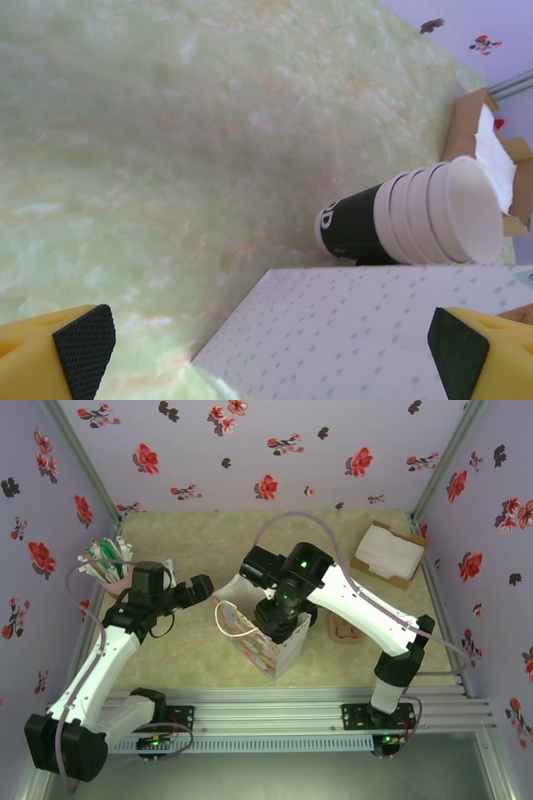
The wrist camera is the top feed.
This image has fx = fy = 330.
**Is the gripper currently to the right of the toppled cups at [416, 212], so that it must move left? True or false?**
false

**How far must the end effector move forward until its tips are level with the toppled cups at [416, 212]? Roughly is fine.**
about 15 cm

